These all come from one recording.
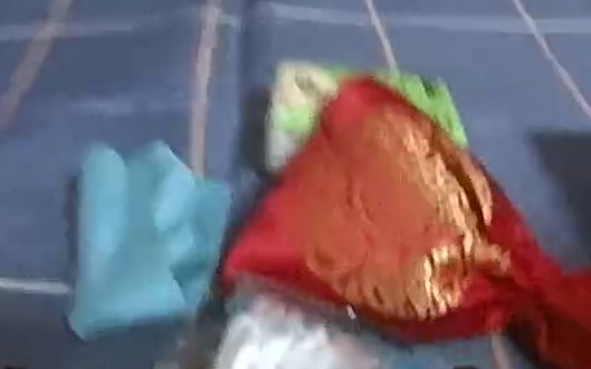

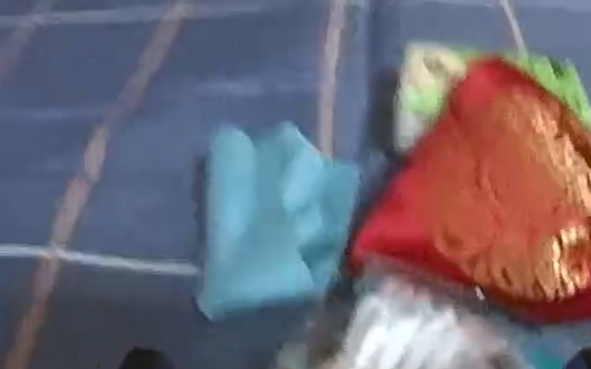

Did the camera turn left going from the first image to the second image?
yes
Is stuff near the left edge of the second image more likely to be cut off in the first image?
yes
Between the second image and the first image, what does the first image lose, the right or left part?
left
